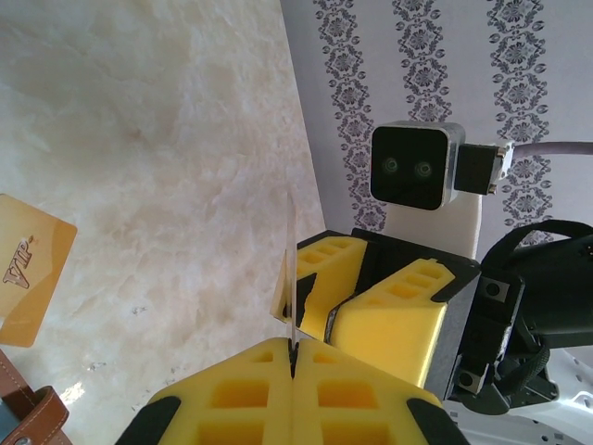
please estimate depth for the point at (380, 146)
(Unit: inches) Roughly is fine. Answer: ~8 in
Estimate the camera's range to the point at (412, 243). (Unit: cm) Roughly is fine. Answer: ~19 cm
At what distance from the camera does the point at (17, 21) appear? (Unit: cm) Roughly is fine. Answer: ~24 cm
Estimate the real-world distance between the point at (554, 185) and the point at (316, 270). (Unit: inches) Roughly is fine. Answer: ~23 in
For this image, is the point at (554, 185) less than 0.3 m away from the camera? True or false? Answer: False
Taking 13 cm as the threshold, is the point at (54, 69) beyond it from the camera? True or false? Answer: True
